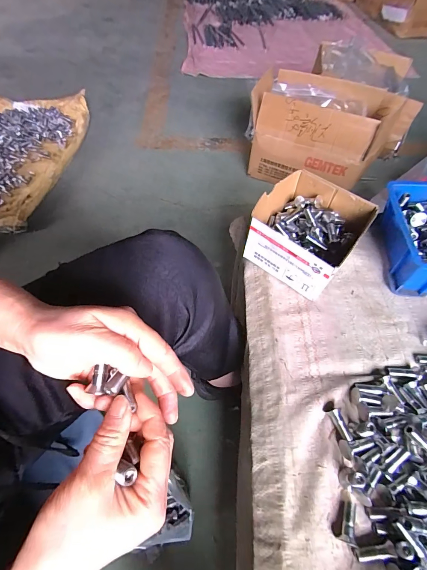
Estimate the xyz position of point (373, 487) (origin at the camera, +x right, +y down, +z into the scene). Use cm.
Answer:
(16.1, 20.5, 30.2)

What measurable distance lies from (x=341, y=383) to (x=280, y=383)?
0.250 feet

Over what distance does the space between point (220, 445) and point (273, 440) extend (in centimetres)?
31.1

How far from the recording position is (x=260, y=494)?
12.37 inches

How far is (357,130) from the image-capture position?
857 mm

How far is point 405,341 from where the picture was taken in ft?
1.327

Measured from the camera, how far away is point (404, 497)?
0.295m

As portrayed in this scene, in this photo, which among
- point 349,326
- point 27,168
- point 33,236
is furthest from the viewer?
point 27,168

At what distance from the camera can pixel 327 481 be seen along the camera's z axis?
30.7cm

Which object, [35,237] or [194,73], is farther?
[194,73]

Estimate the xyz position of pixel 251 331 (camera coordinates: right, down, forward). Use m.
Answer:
(0.053, 0.064, 0.417)

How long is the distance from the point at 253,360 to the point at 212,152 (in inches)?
40.63

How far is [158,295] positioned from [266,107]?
85.1 cm

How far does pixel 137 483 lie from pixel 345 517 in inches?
8.83

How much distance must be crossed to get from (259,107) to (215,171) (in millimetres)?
286

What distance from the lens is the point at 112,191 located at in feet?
3.380

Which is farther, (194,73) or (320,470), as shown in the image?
(194,73)

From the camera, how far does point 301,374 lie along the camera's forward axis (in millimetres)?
373

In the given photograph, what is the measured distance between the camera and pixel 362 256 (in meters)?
0.487

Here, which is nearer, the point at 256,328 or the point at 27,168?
the point at 256,328

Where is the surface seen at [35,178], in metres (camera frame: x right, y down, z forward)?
(-0.609, -0.363, 1.023)

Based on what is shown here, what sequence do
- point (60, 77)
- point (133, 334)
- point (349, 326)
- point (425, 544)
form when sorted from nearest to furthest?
point (133, 334) → point (425, 544) → point (349, 326) → point (60, 77)

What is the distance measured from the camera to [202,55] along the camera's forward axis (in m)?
1.789
